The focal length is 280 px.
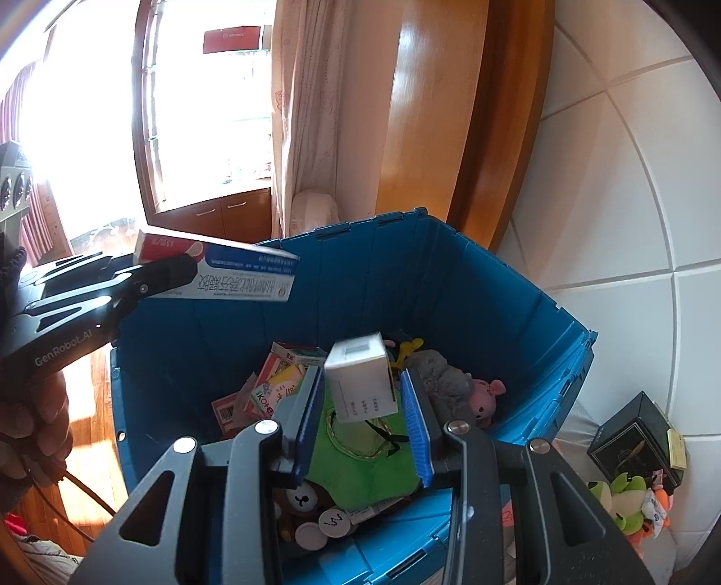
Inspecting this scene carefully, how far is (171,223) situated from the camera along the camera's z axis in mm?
1118

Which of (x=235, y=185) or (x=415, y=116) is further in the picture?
(x=235, y=185)

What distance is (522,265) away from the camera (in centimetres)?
66.6

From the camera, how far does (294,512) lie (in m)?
0.307

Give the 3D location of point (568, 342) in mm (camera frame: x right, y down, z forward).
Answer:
(335, 61, 352)

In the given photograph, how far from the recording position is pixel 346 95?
3.603 feet

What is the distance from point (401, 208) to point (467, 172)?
257 mm

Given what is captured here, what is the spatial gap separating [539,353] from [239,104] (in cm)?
160.8

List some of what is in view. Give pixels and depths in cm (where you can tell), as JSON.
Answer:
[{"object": "frog plush", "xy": [624, 495]}, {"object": "black box", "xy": [631, 437]}, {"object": "grey plush", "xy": [440, 374], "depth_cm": 43.4}, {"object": "white small box", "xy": [361, 383]}, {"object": "pink pig", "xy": [487, 396], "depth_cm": 44.4}, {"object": "green cloth", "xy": [361, 464], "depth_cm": 32.2}]

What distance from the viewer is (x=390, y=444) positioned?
353mm

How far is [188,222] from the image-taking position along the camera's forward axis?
46.04 inches

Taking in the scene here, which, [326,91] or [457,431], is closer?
[457,431]

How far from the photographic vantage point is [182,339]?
1.127 feet

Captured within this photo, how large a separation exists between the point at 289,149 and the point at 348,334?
88.3 cm

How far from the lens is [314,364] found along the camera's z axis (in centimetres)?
44.4

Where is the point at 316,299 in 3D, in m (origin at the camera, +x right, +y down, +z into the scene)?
(-0.076, -0.010, 0.472)

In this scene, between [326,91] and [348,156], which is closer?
[326,91]

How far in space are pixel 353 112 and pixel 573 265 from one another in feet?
3.833
